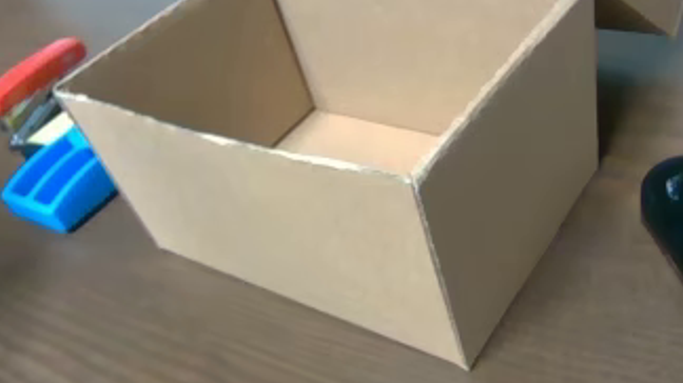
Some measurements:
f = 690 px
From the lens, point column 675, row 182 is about 283 mm away.
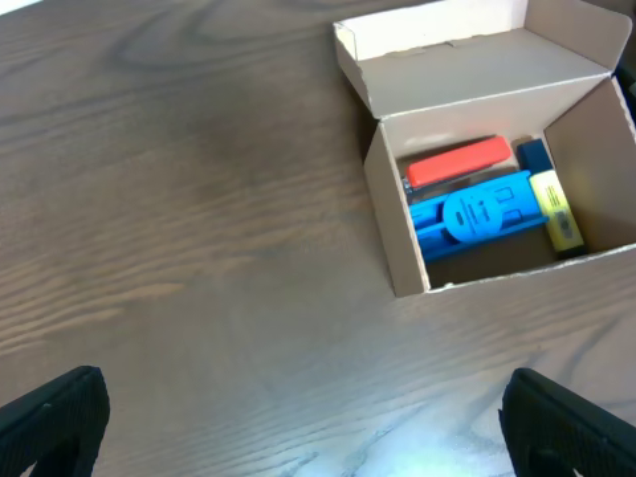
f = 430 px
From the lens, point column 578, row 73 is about 348 mm away.
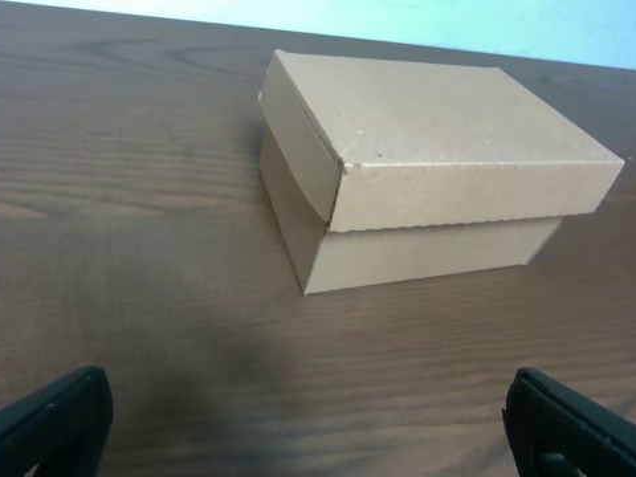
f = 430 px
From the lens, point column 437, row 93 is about 290 mm away.
